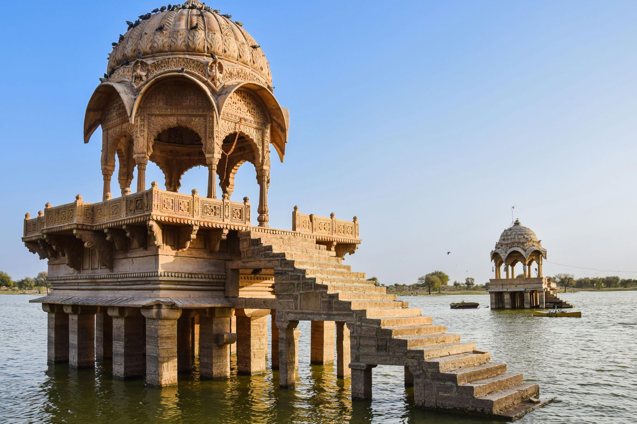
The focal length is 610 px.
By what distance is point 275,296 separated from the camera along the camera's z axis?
54.5 ft

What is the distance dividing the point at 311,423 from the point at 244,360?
5749mm

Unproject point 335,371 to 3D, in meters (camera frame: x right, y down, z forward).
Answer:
(0.52, 4.81, 18.52)

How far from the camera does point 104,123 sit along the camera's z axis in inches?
770

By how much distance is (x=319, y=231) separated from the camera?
1896 cm

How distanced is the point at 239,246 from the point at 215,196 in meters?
1.71

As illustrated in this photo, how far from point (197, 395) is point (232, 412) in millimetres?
1919

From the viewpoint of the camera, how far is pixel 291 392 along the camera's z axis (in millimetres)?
14593

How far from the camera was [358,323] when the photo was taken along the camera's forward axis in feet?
42.9

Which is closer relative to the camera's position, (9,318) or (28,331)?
(28,331)

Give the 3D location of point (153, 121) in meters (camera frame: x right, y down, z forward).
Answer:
(-4.85, -2.65, 17.82)

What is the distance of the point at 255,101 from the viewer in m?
19.2

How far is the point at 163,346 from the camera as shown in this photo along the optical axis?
1519 centimetres

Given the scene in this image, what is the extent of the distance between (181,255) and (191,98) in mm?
4865

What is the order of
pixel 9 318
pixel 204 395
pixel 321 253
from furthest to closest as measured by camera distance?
pixel 9 318, pixel 321 253, pixel 204 395

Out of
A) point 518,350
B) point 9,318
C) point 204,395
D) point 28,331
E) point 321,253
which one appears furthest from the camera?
point 9,318

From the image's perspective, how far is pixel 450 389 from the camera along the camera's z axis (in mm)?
11664

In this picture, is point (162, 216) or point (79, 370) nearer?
point (162, 216)

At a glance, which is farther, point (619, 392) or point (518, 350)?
point (518, 350)

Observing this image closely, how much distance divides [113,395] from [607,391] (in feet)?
41.4

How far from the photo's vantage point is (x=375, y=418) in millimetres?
12212

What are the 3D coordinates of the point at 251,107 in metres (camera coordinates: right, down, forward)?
(-2.09, -3.27, 18.99)

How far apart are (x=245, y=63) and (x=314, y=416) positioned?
1135cm
